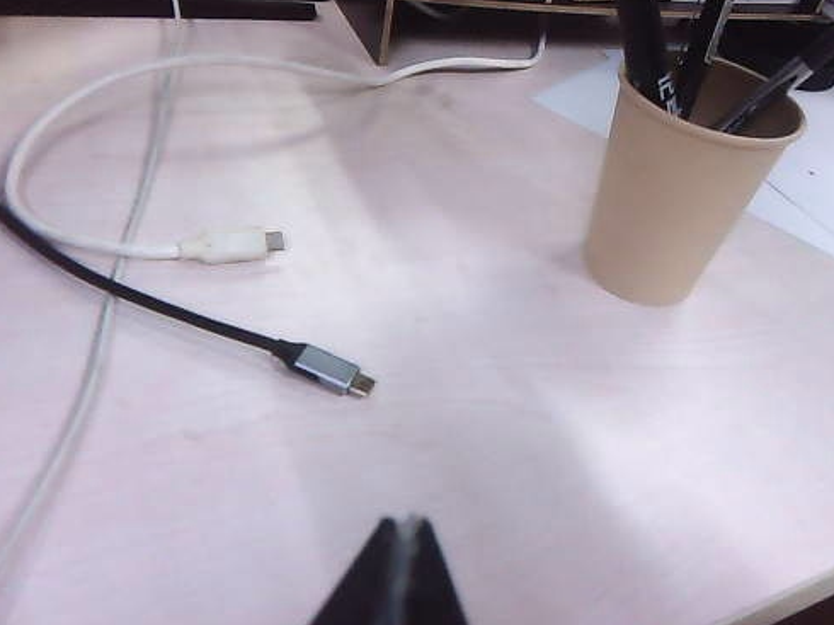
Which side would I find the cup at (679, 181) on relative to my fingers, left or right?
Right, judging by the image.
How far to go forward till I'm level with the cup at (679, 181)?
Approx. 21.7 centimetres.
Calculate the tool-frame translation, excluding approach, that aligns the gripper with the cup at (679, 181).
Move the gripper 8.5 centimetres right and 5.2 centimetres down.
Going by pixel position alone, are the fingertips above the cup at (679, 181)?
No.
